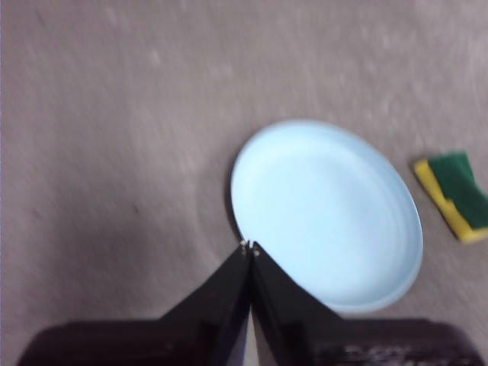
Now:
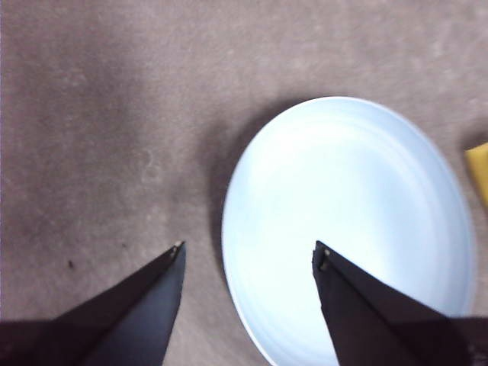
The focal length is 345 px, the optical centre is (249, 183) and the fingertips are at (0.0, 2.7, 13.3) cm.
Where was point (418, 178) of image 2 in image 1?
[374, 178]
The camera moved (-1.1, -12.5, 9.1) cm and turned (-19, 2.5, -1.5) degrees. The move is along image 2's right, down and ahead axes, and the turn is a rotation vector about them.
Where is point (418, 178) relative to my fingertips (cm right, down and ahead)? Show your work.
Match in image 1: (374, 178)
Lens distortion: small
With the camera's turn undone = (374, 178) rotated by (19, -2.5, 1.5) degrees = (366, 63)
Shift in y = 63 - 178 = -115 px
Pixels from centre = 63 - 183 = -120 px
Depth = (focal length * move down - pixels from centre * move ahead) / shift = (345 * (-12.5) - (-120) * 9.1) / (-115) = (-4312.5 - (-1092)) / (-115) = -3220.5 / (-115) = 28.0 cm
Right of the camera ~ 13.5 cm
Down from the camera ~ -0.4 cm
From the fingertips = (right, down, depth) - fingertips = (13.5, -0.4, 28.0) - (0.0, 2.7, 13.3) = (13.5, -3.1, 14.7) cm
Between the fingers? no
